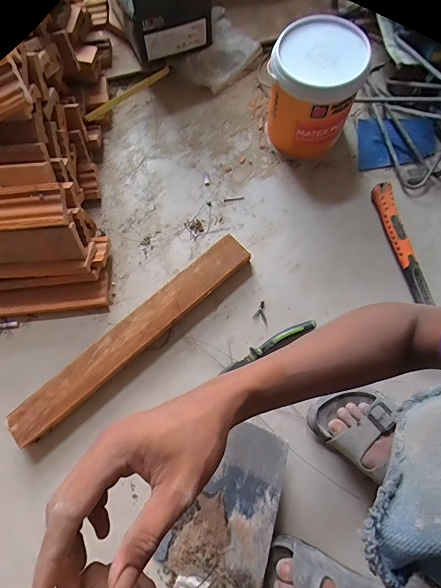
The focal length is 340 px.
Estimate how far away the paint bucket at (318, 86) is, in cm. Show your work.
Endpoints: (343, 17), (279, 151)
Real span ≈ 26.4 cm
Apparent span = √((343 − 279)² + (151 − 17)²) = 148 px
Distance = focal length × real span ÷ apparent span = 340 × 26.4 ÷ 148 = 60.6 cm
